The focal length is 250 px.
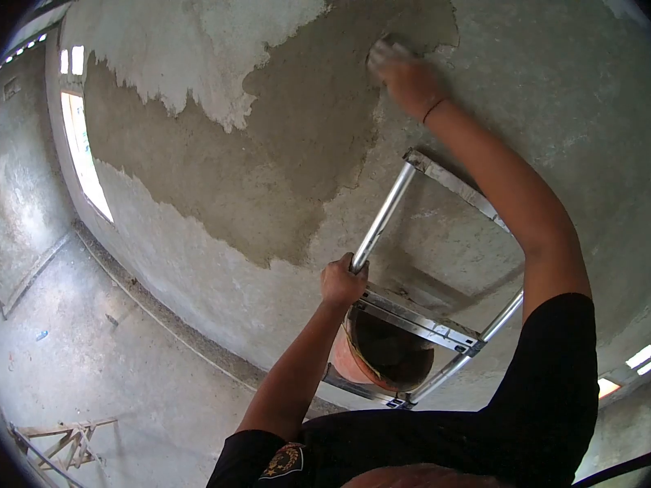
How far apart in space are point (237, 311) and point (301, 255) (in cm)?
82.5

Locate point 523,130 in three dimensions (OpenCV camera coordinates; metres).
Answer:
(0.345, -0.200, 0.303)

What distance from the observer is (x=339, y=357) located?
641mm

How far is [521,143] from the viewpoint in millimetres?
318

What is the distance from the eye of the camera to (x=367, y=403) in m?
2.50

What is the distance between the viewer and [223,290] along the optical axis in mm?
1276

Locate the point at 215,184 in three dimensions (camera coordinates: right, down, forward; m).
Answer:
(-0.353, -0.189, 0.730)

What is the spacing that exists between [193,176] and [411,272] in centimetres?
75.8

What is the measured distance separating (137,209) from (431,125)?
1.51m

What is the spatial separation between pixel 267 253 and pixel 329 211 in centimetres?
33.6

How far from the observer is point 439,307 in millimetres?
714

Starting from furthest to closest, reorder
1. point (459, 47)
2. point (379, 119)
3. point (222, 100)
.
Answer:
point (222, 100) → point (379, 119) → point (459, 47)

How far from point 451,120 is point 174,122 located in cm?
76.0

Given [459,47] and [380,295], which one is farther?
[380,295]

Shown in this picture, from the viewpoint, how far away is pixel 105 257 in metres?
2.41

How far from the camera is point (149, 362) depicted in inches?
77.50

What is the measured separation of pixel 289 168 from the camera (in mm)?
580

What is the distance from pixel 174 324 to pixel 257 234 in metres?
2.19

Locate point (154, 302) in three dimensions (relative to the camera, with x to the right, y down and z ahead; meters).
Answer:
(-1.948, 0.662, 2.311)

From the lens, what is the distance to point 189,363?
2.14 meters

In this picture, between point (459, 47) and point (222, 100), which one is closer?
point (459, 47)

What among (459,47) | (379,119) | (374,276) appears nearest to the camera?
(459,47)
